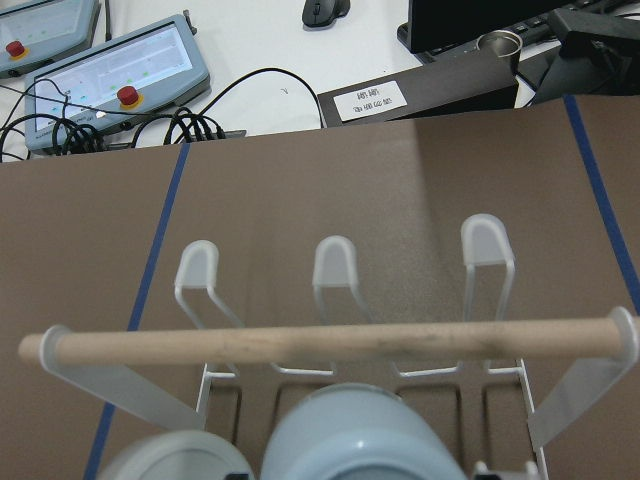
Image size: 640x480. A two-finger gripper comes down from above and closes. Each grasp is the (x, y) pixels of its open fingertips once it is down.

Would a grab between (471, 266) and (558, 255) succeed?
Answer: No

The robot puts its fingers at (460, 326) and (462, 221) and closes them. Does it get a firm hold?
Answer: Yes

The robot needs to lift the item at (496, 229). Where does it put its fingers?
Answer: [[435, 274], [521, 266]]

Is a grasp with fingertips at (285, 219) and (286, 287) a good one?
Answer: No

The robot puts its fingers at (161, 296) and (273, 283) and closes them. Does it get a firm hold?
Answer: Yes

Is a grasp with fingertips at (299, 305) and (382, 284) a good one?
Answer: Yes

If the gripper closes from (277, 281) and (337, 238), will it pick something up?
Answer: No

